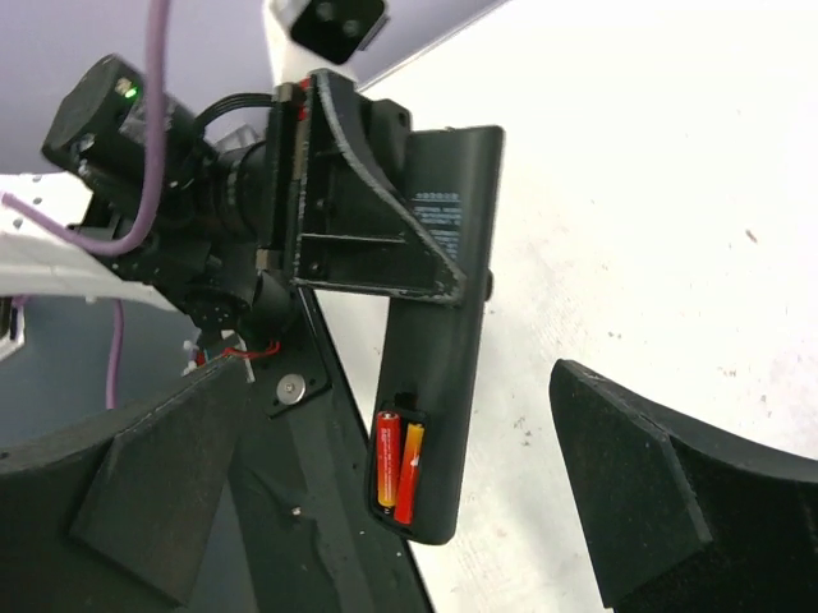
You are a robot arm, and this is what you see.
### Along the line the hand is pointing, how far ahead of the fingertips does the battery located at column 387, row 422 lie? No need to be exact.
2 cm

